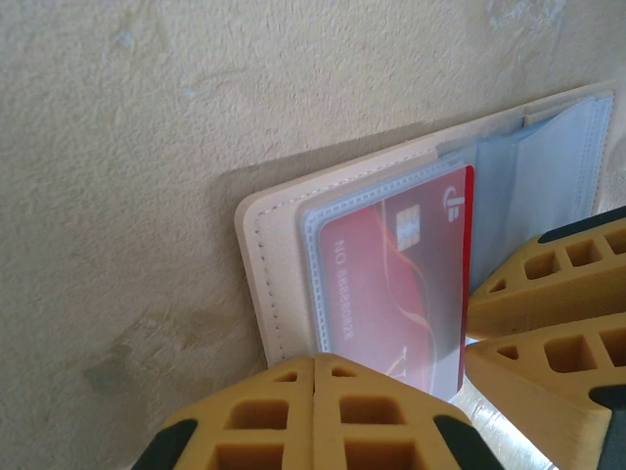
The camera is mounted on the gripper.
Query: Is the surface at (307, 363) at less than 4 cm from the camera? (yes/no)
Result: No
Query: Camera distance of the surface at (437, 61)?
Result: The surface at (437, 61) has a depth from the camera of 9.7 cm.
Query: Estimate the real-world distance between the surface at (504, 334) and the surface at (499, 380).
Result: The straight-line distance between the surface at (504, 334) and the surface at (499, 380) is 2.6 cm.
Query: 20 cm: is the surface at (437, 331) farther than that from the camera? (yes/no)
Result: No
Query: Range to the surface at (197, 314)?
Result: Measured from the camera, the surface at (197, 314) is 8.1 cm away.
Query: Looking at this photo, what's the depth of the surface at (499, 380)?
Result: From where the picture was taken, the surface at (499, 380) is about 10.7 cm away.
